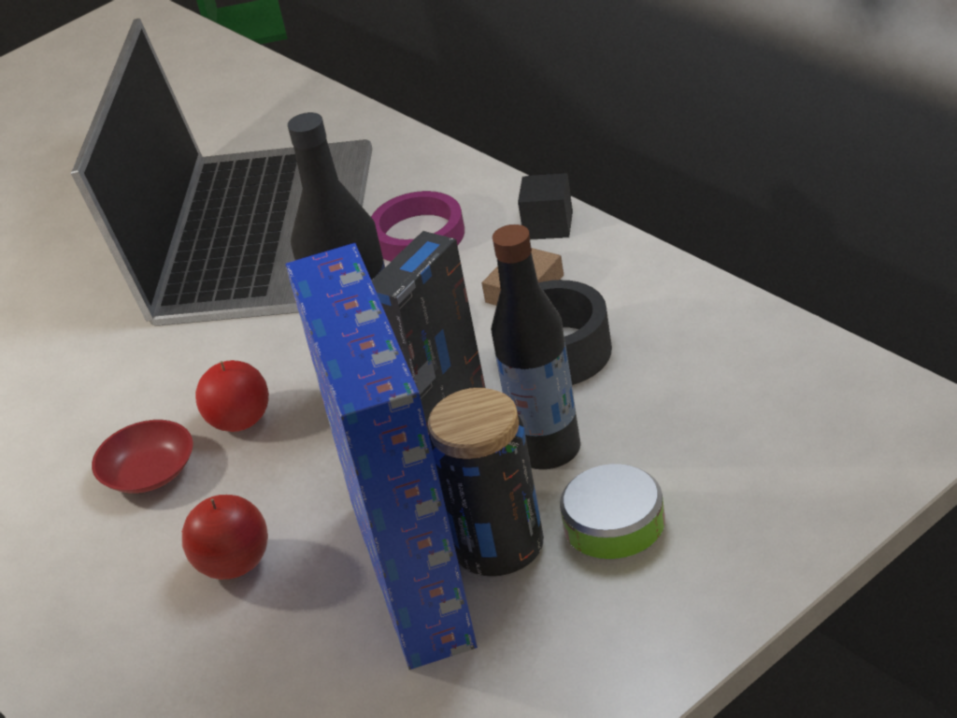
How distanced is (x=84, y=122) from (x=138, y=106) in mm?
314

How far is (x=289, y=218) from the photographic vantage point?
1.881 m

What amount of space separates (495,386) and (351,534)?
0.215 meters

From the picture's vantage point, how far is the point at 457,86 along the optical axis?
2325 millimetres

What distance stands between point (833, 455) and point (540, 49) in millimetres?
821

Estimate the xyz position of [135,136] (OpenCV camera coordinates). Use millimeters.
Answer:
(-357, -232, 1822)

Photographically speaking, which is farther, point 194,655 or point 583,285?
point 583,285

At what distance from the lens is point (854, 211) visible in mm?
1848

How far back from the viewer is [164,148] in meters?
1.896

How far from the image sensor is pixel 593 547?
142.7 cm

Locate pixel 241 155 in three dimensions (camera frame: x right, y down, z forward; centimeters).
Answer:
(-27.0, -23.1, 199.7)

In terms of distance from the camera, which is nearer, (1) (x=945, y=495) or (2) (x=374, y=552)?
(2) (x=374, y=552)

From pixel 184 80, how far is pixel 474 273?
0.603m

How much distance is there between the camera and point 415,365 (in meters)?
1.506

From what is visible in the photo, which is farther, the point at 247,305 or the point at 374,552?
the point at 247,305

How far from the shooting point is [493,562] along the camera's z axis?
1424mm

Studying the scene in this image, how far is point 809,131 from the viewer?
1836mm
